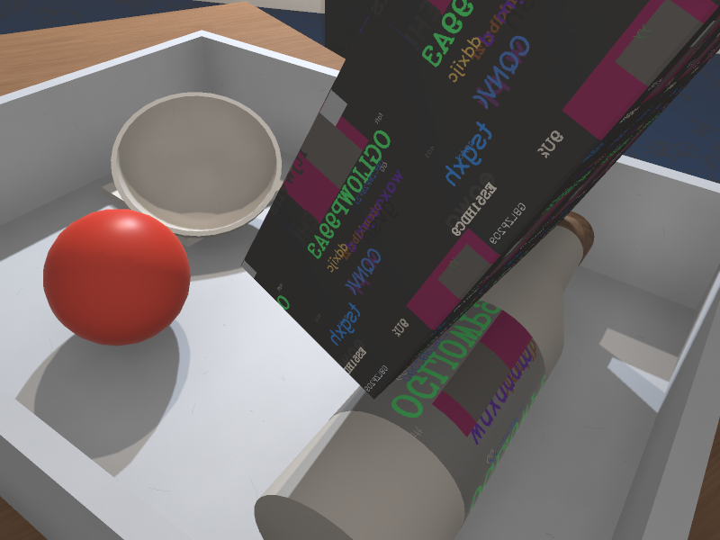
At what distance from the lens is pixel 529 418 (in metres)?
0.282

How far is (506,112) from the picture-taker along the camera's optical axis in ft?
0.421

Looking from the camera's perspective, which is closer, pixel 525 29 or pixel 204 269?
pixel 525 29

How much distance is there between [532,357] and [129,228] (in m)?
0.185

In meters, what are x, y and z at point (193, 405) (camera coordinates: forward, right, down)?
(0.280, -0.076, 0.062)

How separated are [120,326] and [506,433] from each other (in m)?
0.173

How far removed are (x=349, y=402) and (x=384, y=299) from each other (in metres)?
0.073

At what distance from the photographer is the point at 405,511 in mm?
185

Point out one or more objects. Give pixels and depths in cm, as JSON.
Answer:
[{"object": "bottle", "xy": [434, 417], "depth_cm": 20.8}]

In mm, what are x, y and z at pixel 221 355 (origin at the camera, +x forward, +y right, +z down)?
(305, -69, 43)

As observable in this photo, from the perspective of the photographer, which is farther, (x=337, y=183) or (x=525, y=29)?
(x=337, y=183)

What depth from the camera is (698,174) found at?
203.6 cm

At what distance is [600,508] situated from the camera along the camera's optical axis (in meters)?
0.248

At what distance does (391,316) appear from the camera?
6.42 inches

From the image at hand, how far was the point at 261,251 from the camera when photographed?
18.2 cm

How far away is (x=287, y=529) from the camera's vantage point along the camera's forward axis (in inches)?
7.79

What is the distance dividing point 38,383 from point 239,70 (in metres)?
0.271

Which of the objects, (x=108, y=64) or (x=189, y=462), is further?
(x=108, y=64)
